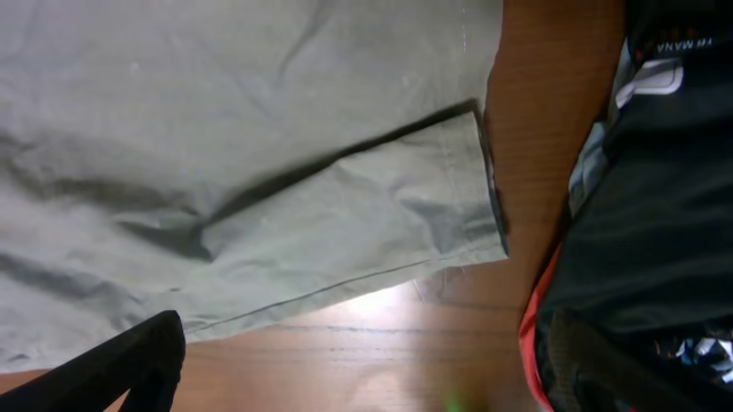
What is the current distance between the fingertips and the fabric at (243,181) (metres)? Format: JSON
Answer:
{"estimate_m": 0.160}
